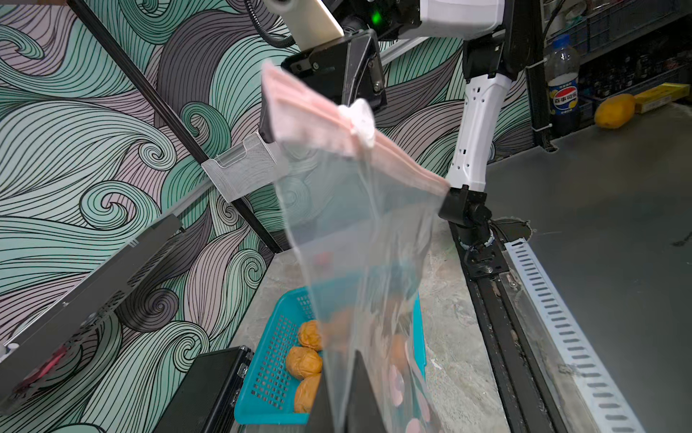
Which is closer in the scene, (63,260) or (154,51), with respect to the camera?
(63,260)

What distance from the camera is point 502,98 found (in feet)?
1.401

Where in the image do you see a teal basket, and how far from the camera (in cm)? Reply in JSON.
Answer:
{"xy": [261, 375], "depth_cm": 49.8}

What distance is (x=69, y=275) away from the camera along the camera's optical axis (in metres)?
0.540

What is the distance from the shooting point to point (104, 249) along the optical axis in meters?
0.607

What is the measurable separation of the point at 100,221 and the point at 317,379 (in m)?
0.656

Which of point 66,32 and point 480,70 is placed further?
point 66,32

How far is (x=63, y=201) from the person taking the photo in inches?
22.44

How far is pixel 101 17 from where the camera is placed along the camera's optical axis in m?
0.715

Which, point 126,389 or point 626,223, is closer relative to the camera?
point 626,223

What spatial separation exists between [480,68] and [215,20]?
71.0 cm

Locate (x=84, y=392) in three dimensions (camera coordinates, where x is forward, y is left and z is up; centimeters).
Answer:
(50.7, 54.2, -33.5)

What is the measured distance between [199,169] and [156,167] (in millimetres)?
147

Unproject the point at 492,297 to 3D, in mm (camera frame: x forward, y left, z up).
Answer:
(459, -285, -134)

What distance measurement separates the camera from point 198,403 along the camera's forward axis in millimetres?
563

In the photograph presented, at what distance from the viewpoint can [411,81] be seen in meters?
0.681

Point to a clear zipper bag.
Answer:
[355,225]

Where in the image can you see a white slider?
(360, 115)

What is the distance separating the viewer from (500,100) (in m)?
0.427

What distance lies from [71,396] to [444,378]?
28.85 inches
